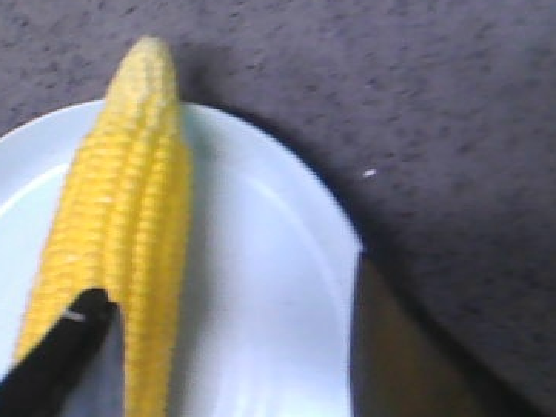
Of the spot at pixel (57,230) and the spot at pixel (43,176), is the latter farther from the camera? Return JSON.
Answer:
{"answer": true}
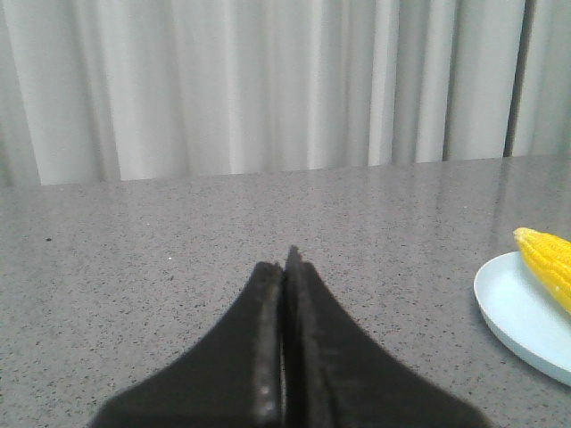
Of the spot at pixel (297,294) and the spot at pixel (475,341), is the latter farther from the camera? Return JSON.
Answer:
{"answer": true}
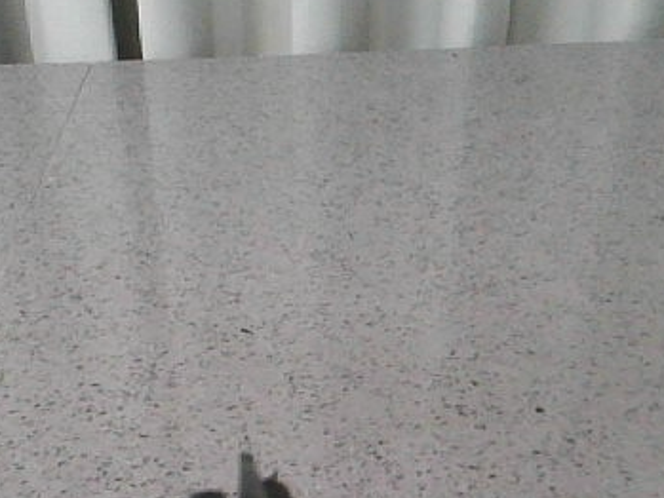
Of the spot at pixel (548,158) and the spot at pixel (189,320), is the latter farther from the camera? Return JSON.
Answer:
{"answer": false}
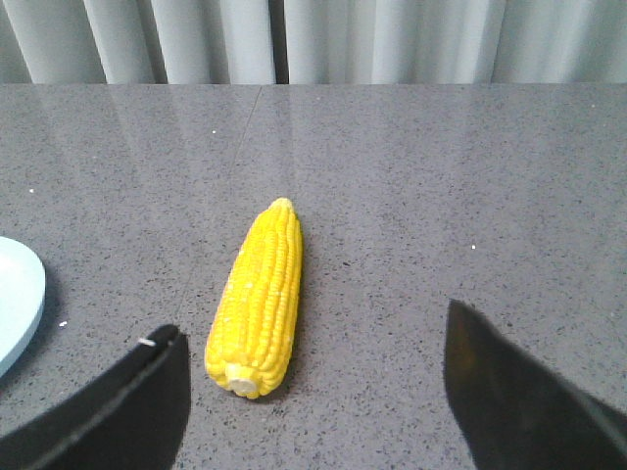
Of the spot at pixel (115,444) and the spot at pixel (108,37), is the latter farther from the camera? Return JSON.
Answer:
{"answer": true}
